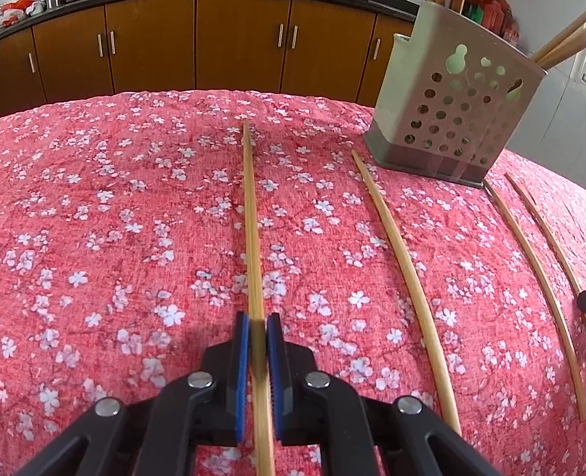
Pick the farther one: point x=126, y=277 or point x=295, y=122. Point x=295, y=122.
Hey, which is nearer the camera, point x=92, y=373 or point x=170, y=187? Point x=92, y=373.
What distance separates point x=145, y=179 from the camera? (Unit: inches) Around 7.3 inches.
